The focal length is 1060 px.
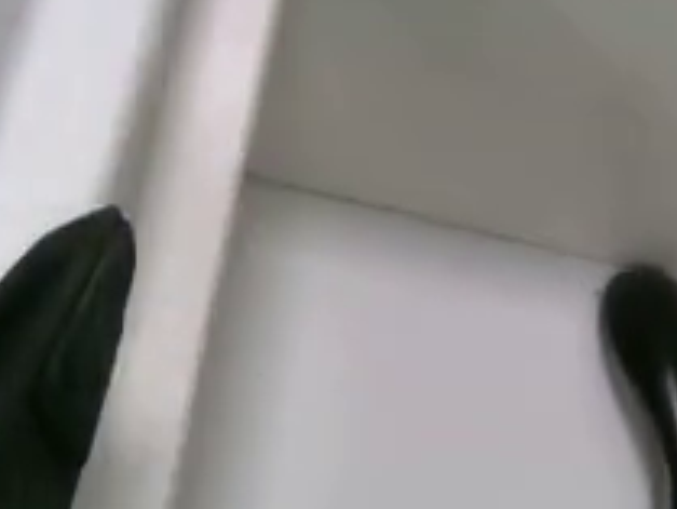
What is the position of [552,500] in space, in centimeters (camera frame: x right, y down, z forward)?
(6.5, 7.4, 30.8)

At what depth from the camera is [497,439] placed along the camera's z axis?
1.029 feet

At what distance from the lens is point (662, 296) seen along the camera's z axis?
1.084ft

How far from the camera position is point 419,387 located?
318 mm

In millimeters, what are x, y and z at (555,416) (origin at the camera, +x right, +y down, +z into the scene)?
(68, 50, 319)

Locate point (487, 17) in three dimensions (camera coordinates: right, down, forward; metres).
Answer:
(0.037, -0.057, 0.253)

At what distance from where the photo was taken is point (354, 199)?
339 mm

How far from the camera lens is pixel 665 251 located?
34.0 cm

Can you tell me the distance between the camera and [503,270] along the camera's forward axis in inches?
13.29

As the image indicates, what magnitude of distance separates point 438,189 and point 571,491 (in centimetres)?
10.1

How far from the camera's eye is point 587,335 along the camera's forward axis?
33.3cm

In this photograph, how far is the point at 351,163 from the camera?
1.047ft

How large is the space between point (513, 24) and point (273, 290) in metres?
0.117

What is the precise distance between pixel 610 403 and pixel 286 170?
12.5 cm

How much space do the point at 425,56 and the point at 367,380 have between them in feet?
0.333

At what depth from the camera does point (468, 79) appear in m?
0.275
